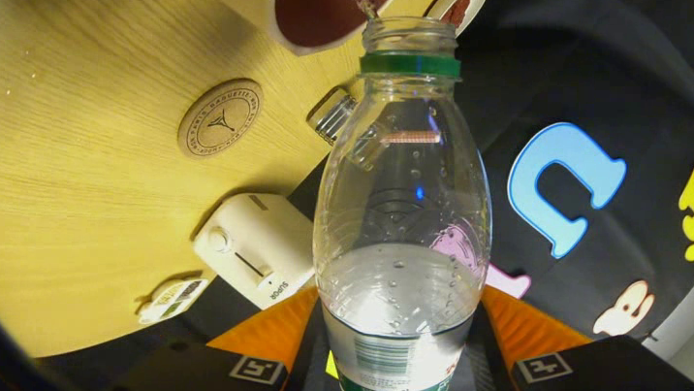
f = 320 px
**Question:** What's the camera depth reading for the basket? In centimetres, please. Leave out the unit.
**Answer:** Can't see any basket

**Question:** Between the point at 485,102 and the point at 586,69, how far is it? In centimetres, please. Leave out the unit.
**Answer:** 34.8

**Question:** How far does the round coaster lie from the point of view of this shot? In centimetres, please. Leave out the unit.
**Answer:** 28.0

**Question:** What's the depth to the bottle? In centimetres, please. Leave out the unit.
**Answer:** 8.9

